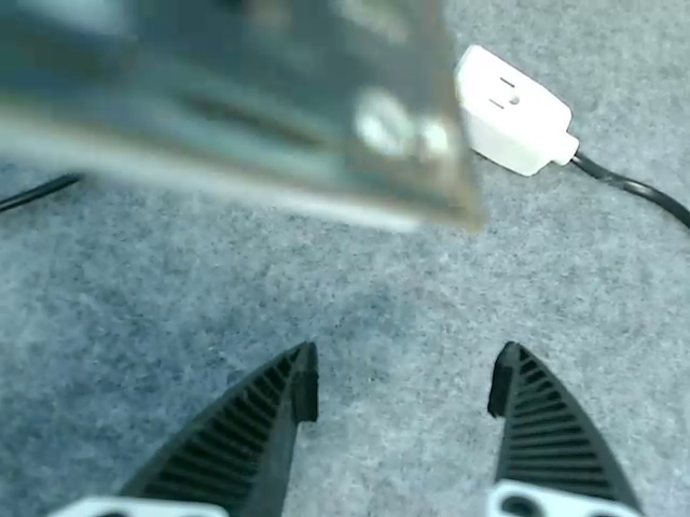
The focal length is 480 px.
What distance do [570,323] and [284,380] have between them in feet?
0.391

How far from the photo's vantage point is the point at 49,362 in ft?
0.474

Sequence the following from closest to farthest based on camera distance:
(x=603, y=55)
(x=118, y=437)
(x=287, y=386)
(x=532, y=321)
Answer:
(x=287, y=386) → (x=118, y=437) → (x=532, y=321) → (x=603, y=55)

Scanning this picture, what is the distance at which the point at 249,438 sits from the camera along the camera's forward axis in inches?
3.72

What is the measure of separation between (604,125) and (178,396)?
0.209 m

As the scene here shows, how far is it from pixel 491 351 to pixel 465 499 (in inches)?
1.91

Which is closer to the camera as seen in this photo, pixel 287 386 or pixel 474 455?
pixel 287 386

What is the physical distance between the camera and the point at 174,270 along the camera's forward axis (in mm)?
161

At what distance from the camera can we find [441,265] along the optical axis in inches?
7.06

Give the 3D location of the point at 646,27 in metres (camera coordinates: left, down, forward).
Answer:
(-0.151, -0.121, 0.253)

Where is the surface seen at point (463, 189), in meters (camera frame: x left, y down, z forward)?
(-0.043, -0.028, 0.193)

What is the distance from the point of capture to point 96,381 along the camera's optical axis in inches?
5.71

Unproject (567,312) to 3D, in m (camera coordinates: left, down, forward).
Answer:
(-0.079, 0.020, 0.182)

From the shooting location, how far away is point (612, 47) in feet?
0.792

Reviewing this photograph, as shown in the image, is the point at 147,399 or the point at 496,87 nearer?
the point at 147,399

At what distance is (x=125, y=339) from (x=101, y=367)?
0.033 ft

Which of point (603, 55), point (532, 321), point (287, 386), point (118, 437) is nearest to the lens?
point (287, 386)

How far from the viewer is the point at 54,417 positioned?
0.140 meters

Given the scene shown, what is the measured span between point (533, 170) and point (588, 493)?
14.3 cm

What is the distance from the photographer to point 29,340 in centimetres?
14.6

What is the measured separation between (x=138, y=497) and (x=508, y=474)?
0.062 meters

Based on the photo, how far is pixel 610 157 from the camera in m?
0.215
